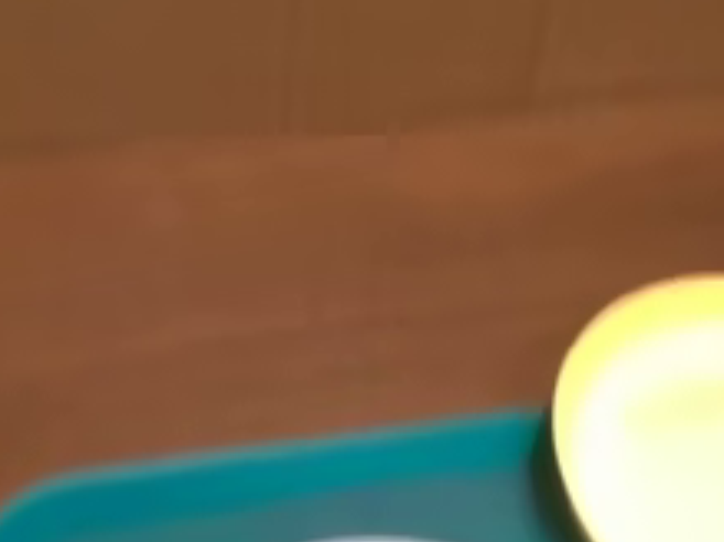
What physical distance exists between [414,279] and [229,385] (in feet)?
0.37

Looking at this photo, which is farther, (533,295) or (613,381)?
(533,295)

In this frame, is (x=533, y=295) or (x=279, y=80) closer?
(x=533, y=295)

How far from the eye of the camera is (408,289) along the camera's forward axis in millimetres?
503

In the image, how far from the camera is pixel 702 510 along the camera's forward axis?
413 mm

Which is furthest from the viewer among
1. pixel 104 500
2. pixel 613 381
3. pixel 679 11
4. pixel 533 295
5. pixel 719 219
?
pixel 679 11

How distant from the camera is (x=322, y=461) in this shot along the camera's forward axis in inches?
15.96

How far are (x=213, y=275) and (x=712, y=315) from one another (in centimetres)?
21.4

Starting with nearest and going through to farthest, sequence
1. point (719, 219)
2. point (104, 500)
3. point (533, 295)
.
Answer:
point (104, 500), point (533, 295), point (719, 219)

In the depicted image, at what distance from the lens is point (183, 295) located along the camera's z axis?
0.48 m

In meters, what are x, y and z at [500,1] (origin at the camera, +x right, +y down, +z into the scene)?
(0.072, -0.145, 0.602)

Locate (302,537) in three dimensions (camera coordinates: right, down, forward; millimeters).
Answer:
(-23, 97, 389)

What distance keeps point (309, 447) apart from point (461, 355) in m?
0.10

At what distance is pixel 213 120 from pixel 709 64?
0.994 feet

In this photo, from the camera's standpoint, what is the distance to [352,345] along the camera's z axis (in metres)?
0.47

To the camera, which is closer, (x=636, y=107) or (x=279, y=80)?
(x=279, y=80)

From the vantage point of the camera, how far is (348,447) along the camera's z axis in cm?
40.9

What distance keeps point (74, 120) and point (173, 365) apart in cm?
17.7

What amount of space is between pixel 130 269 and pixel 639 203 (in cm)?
26.3

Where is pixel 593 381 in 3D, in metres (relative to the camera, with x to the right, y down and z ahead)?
(0.087, 0.043, 0.429)

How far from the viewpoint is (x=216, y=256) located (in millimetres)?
506

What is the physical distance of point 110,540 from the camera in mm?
375

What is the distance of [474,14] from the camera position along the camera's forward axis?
0.60 meters
